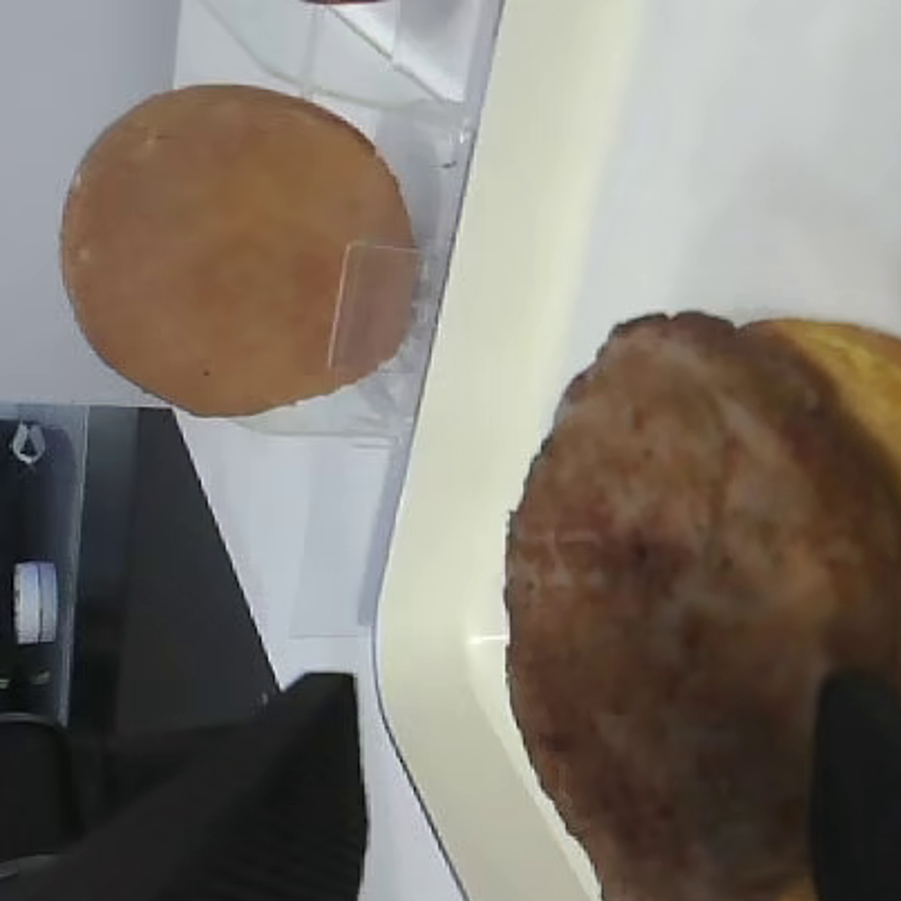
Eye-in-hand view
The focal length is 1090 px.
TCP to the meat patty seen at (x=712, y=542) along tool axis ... 4cm
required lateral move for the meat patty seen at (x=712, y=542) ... right
